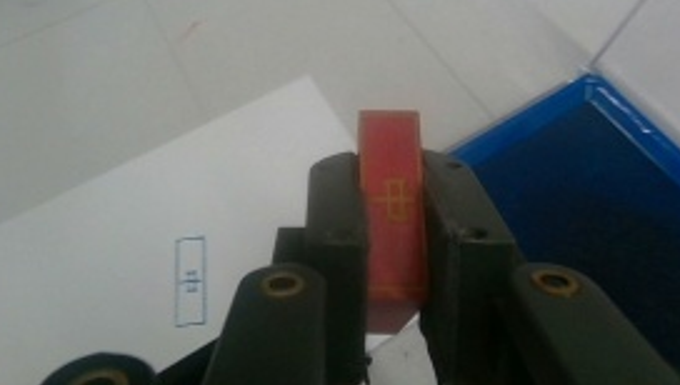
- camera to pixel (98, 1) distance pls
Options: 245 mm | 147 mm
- 245 mm
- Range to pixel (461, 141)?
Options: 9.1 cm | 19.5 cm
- 19.5 cm
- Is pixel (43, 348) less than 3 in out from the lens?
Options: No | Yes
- No
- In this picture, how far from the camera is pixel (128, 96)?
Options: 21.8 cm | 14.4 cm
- 21.8 cm
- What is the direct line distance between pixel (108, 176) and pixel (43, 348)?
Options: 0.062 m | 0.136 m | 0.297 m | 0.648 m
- 0.062 m
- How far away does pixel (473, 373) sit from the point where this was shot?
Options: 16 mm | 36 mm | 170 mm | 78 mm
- 78 mm
